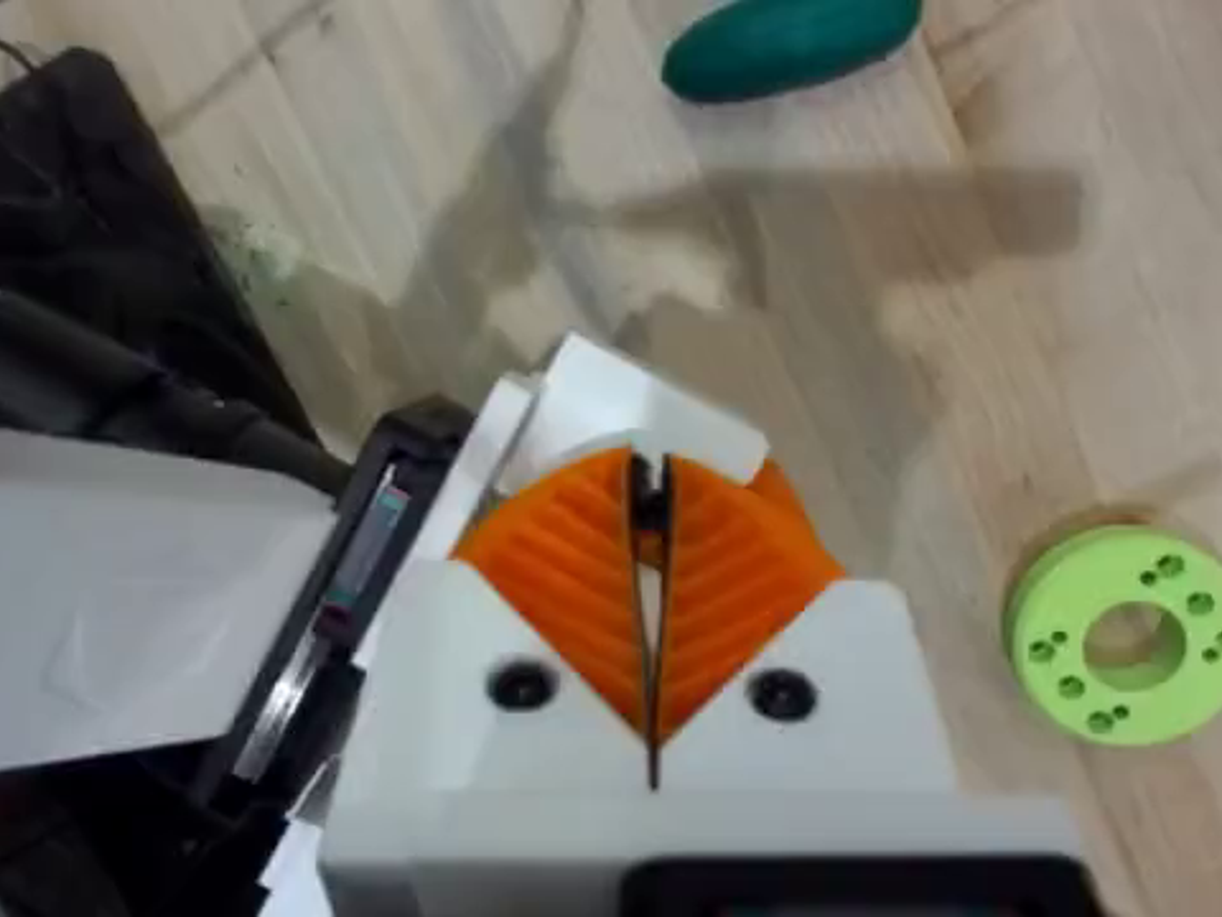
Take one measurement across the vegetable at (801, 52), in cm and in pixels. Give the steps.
Actual size ≈ 7.9 cm
Endpoints: (665, 52), (894, 52)
Size in the image = 894 − 665 = 229 px
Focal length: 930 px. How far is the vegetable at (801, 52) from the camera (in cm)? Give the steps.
Depth = focal length × actual size ÷ size in the image = 930 × 7.9 ÷ 229 = 32.1 cm
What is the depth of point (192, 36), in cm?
36.9
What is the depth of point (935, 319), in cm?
35.4
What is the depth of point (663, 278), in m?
0.365
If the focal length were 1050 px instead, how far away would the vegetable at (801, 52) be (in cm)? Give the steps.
Depth = focal length × actual size ÷ size in the image = 1050 × 7.9 ÷ 229 = 36.2 cm
